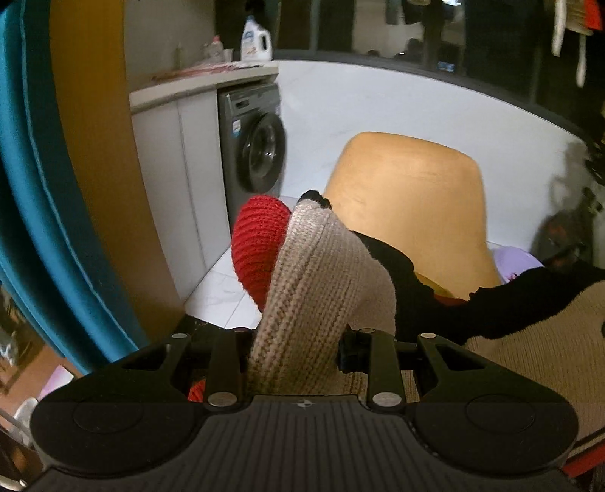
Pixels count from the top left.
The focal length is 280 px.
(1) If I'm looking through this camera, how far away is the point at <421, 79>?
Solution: about 140 centimeters
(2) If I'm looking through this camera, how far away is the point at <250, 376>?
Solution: about 9 centimeters
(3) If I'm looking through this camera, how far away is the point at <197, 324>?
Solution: about 117 centimeters
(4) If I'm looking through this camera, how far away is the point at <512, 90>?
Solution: about 124 centimeters
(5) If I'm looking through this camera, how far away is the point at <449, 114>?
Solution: about 145 centimeters
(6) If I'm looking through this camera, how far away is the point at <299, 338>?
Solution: about 10 centimeters
